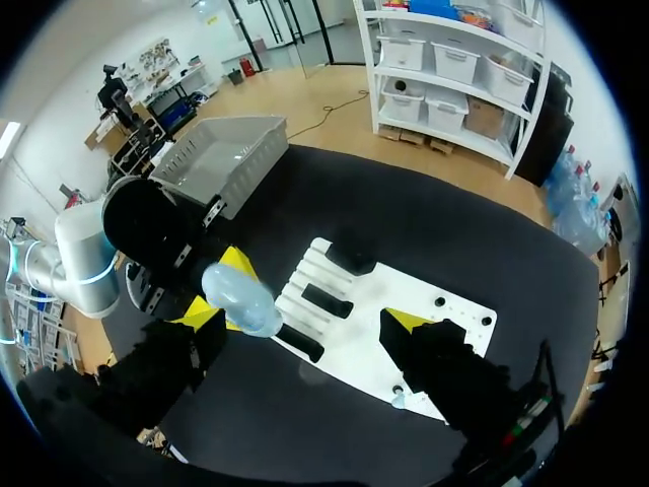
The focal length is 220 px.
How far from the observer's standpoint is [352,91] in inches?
76.07

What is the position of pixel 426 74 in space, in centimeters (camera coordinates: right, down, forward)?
(68.1, -96.6, 86.1)

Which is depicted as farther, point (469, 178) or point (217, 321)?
point (469, 178)

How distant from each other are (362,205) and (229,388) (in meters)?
0.351

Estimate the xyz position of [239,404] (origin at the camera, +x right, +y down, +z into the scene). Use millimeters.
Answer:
(-103, 240, 225)

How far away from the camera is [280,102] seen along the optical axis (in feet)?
6.898

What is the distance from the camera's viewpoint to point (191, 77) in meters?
2.436

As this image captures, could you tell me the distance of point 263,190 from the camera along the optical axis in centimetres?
40.1

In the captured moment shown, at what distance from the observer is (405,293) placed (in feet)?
0.816

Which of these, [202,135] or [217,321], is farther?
[202,135]

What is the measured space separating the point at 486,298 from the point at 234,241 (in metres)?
0.410

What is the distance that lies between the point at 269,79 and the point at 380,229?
3504 mm

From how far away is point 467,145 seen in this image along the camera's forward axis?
3.582ft

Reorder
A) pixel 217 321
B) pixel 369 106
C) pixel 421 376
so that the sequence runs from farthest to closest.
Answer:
pixel 369 106
pixel 217 321
pixel 421 376

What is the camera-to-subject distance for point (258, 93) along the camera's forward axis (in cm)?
242.3

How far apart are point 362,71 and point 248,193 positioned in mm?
2931

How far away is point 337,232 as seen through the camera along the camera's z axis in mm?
321

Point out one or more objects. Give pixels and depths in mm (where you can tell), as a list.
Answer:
- black stands (327, 300): 247 mm
- grey box (218, 152): 525 mm
- board (365, 346): 230 mm
- case (241, 296)
